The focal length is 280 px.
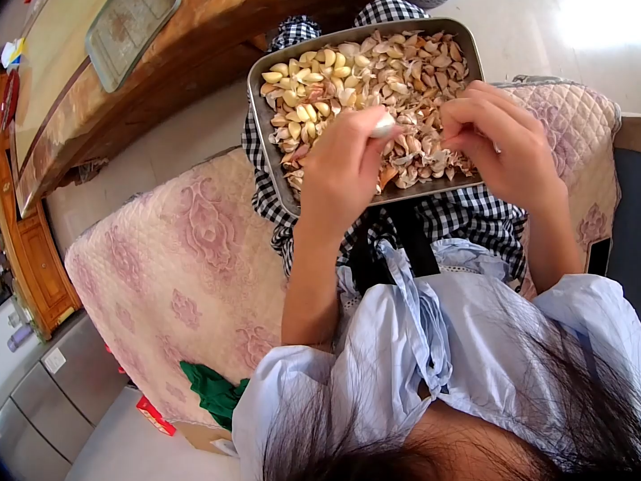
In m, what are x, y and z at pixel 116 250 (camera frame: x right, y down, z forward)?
(-0.534, 0.028, 0.569)

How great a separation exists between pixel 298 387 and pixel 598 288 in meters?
0.280

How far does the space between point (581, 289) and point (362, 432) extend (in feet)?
0.732

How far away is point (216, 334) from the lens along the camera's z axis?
1.982 ft

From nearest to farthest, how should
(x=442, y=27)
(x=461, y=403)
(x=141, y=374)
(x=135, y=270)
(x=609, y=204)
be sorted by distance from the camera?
(x=461, y=403) < (x=442, y=27) < (x=609, y=204) < (x=135, y=270) < (x=141, y=374)

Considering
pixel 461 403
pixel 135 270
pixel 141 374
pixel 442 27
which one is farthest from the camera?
pixel 141 374

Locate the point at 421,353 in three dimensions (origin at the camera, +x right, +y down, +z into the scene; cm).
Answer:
(7.4, 8.7, 18.6)

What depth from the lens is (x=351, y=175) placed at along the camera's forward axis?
0.575ft

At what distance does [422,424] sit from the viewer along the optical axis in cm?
15.3

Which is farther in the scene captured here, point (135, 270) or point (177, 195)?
point (135, 270)

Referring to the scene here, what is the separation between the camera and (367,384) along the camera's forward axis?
18.6cm

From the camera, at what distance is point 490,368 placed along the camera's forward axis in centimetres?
16.0

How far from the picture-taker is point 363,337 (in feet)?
0.732

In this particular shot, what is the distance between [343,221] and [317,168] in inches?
2.25

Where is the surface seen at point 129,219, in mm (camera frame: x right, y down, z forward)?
(-444, -45, 520)

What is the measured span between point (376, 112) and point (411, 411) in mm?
213

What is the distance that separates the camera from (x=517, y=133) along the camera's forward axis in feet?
0.383

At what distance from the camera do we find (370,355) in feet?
0.681

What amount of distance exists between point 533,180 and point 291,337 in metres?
0.302

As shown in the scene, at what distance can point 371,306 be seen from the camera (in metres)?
0.249

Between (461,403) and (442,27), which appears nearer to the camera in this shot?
(461,403)

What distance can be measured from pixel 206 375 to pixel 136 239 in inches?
15.73

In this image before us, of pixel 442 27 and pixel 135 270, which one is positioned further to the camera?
pixel 135 270
